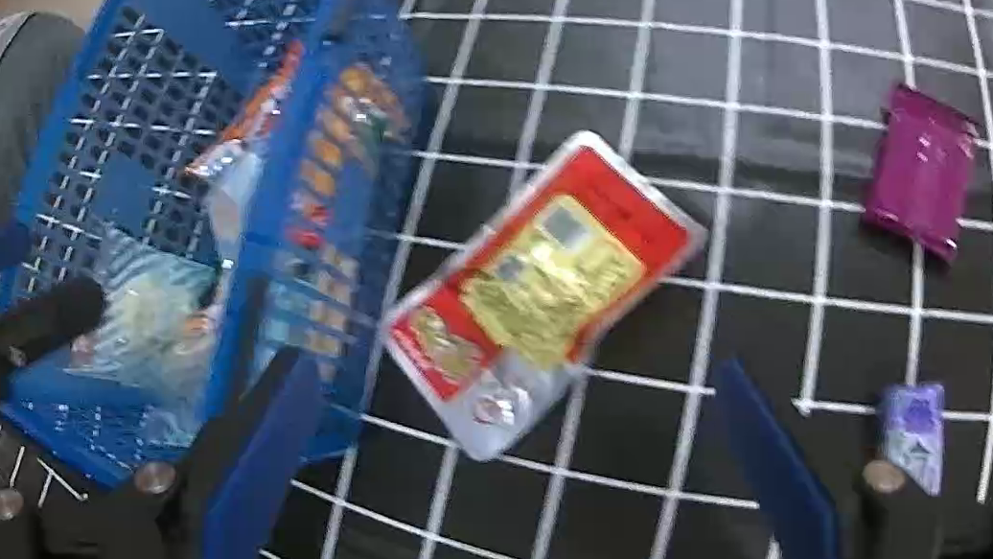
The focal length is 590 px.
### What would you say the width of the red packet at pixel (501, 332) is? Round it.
8 cm

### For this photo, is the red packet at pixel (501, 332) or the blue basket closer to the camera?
The red packet

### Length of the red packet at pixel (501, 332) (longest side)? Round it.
14 cm

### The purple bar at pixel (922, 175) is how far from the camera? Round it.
24 cm

